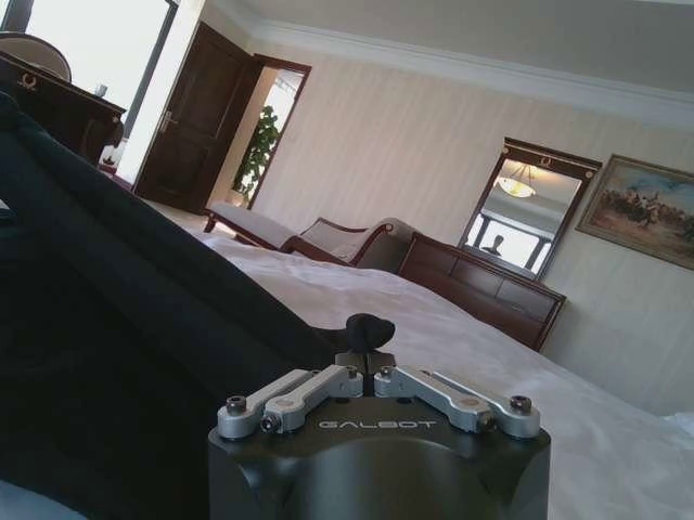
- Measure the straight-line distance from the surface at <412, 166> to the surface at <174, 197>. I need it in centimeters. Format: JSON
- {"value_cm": 283}
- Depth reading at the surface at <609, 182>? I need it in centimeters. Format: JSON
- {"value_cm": 308}
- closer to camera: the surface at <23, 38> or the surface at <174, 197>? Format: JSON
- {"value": "surface at <23, 38>"}
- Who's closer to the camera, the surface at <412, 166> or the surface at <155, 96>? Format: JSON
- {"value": "surface at <412, 166>"}
